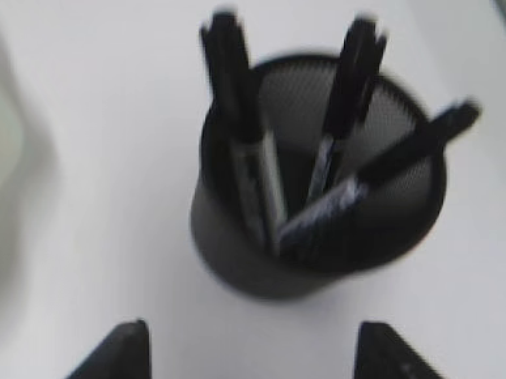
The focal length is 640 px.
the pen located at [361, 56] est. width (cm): 1.3
